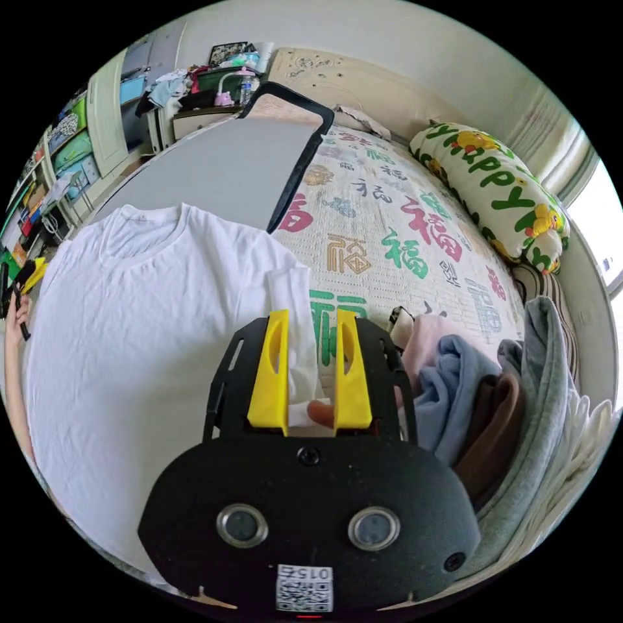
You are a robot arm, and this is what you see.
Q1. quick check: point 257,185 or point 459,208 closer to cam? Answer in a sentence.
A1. Point 257,185 is closest.

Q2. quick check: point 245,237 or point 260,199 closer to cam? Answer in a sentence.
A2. Point 245,237 is closest.

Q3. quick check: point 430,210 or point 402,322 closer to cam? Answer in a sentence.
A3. Point 402,322 is closest.

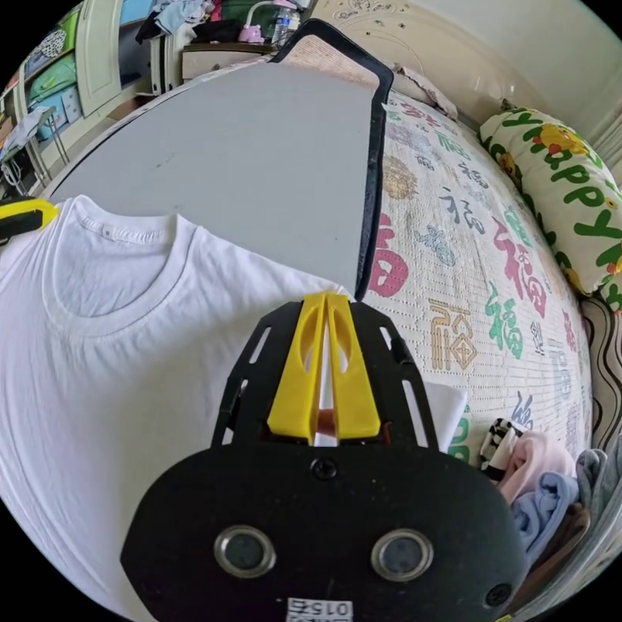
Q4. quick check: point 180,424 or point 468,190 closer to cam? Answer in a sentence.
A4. Point 180,424 is closest.

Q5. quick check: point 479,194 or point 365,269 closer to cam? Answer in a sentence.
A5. Point 365,269 is closest.

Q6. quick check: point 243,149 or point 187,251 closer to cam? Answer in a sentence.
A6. Point 187,251 is closest.

